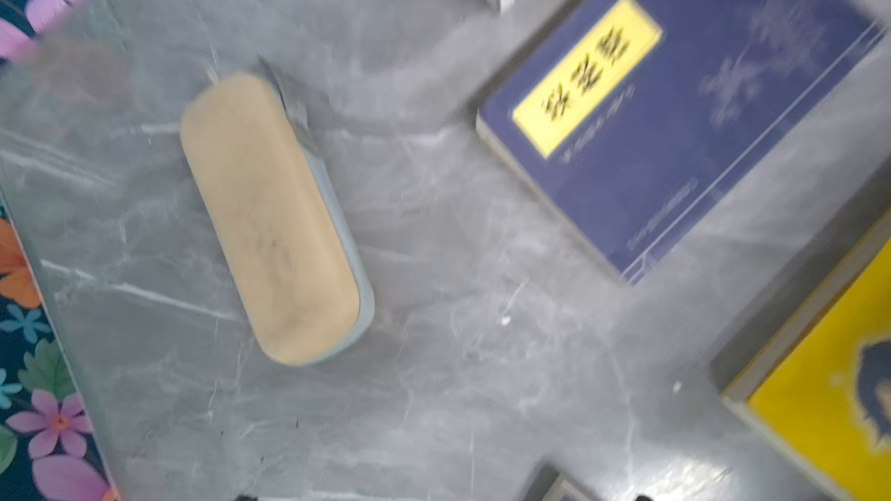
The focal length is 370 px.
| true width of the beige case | 7 cm |
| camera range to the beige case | 22 cm |
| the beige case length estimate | 18 cm |
